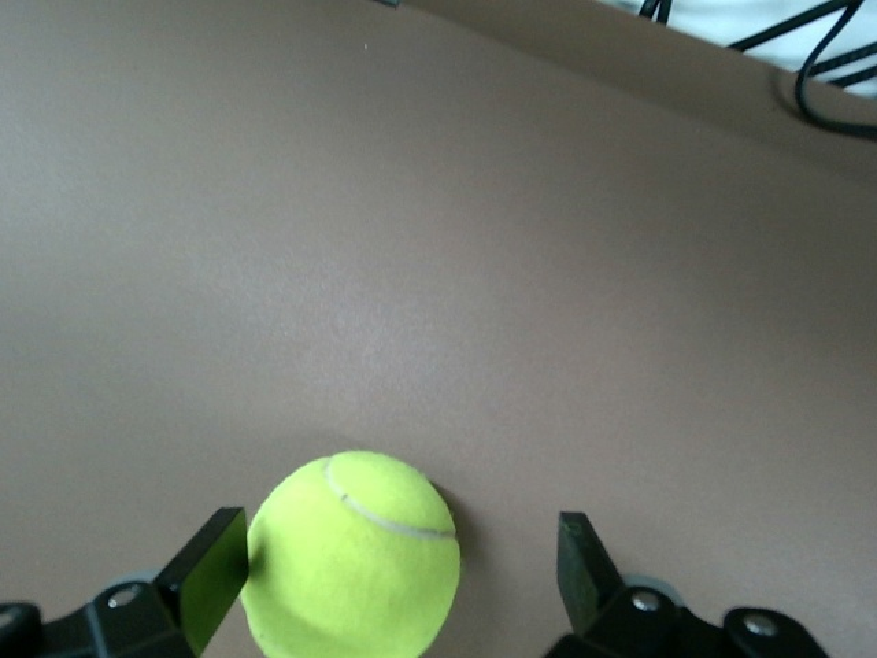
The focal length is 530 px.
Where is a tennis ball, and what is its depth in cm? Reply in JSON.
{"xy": [354, 549], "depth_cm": 14.8}
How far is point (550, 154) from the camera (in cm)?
22.6
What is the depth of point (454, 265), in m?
0.217
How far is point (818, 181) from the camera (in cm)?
21.3
